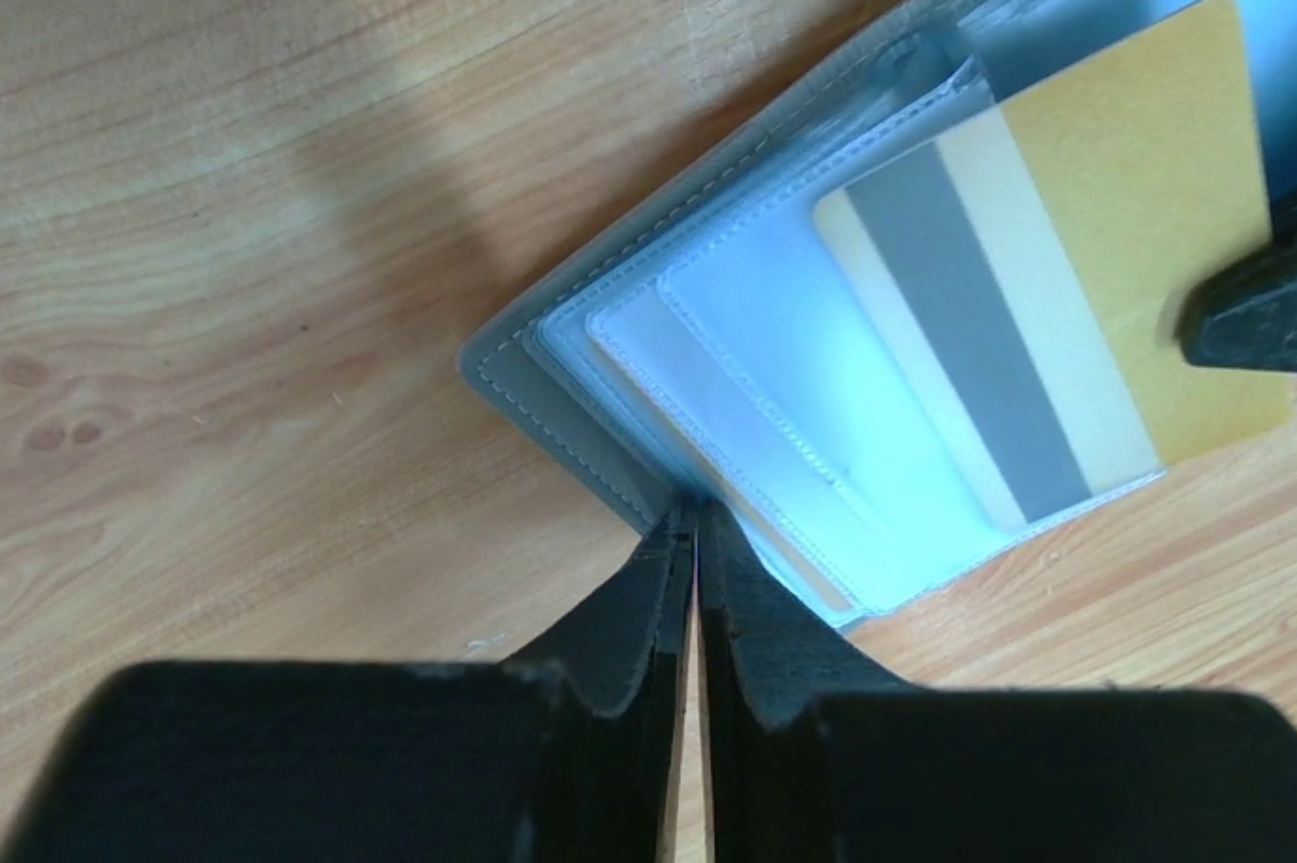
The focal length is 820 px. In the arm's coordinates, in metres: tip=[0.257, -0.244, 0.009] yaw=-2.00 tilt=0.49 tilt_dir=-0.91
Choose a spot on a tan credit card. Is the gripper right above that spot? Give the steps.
Tan credit card: at (1111, 244)
Going straight down, the gripper lands at: (685, 501)
Error right in the picture ≈ 0.056 m
Error up in the picture ≈ 0.054 m
Picture right, in the arm's axes = (cos(yaw), sin(yaw)) = (cos(-2.00), sin(-2.00)) = (-0.416, -0.909)
Picture up, in the arm's axes = (-sin(yaw), cos(yaw)) = (0.909, -0.416)
Move = error right × picture right + error up × picture up = 0.056 × (-0.416, -0.909) + 0.054 × (0.909, -0.416) = (0.026, -0.073) m
Target = tip + move = (0.257, -0.244) + (0.026, -0.073) = (0.283, -0.317) m
Length of the move = √(0.026² + (-0.073)²) = 0.077 m
Lined up (within 0.02 m)? 0.077 ≥ 0.02, so no
